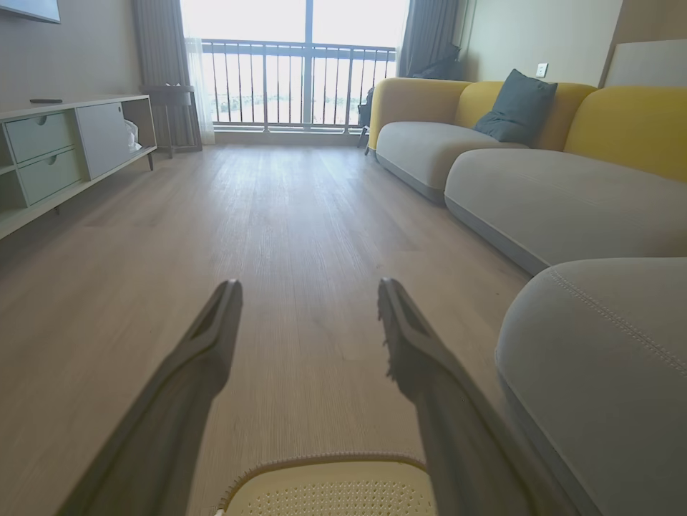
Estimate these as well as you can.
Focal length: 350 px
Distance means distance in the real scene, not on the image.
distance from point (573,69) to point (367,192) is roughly 1.43 meters
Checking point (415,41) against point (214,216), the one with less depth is point (214,216).
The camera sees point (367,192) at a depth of 2.21 meters.
